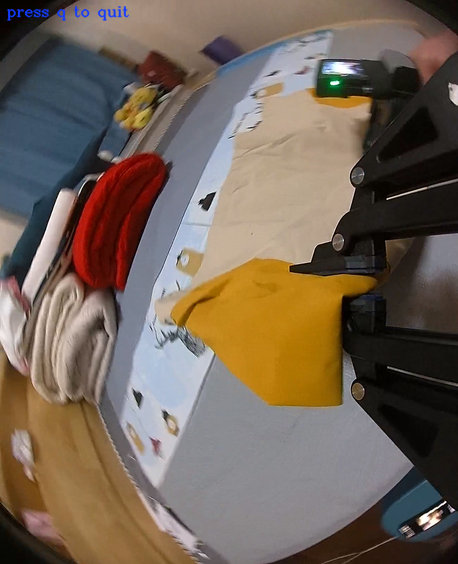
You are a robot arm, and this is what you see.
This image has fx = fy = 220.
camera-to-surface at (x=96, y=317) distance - 65 cm
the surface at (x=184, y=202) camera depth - 62 cm
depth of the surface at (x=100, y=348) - 69 cm
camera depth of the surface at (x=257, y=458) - 27 cm
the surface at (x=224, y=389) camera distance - 35 cm
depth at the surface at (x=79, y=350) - 64 cm
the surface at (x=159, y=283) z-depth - 58 cm
